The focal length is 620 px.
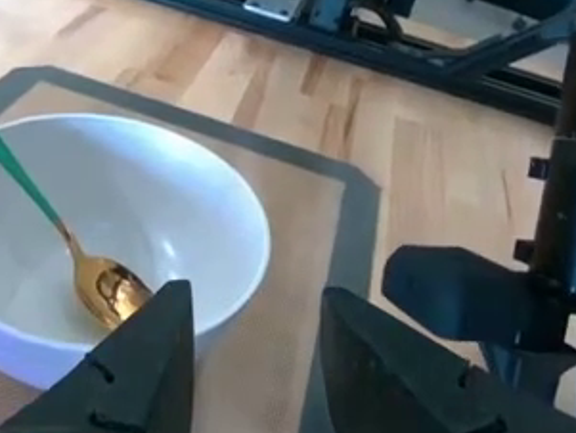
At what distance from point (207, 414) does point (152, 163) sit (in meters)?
0.128

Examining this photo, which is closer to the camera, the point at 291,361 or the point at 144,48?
the point at 291,361

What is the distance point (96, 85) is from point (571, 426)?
461 mm

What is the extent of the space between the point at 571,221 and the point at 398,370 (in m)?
0.228

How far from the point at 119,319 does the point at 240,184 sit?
86 mm

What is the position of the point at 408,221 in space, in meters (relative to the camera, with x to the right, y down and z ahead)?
(0.083, 0.003, 0.450)

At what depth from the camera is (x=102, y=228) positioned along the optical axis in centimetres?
32.2

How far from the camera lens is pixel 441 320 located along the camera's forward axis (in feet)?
0.867

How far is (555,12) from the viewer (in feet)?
2.813

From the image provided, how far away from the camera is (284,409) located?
11.85 inches

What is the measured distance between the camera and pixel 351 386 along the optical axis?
3.60 inches

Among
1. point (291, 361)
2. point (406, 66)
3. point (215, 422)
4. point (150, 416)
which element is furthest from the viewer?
point (406, 66)

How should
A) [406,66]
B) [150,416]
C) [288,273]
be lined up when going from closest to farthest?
[150,416] < [288,273] < [406,66]

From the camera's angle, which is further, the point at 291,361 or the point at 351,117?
the point at 351,117

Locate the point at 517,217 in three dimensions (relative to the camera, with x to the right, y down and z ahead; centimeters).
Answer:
(17.1, 0.0, 49.4)

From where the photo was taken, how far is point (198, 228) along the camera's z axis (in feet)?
1.029

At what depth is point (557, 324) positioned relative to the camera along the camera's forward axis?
10.94 inches

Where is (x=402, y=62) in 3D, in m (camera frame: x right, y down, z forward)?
(0.111, -0.153, 0.629)

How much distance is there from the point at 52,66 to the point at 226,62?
15.8cm

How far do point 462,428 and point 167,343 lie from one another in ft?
0.118

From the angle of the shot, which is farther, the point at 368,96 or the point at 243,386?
the point at 368,96

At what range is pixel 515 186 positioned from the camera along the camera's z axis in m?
0.530

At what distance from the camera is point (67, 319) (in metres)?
0.282
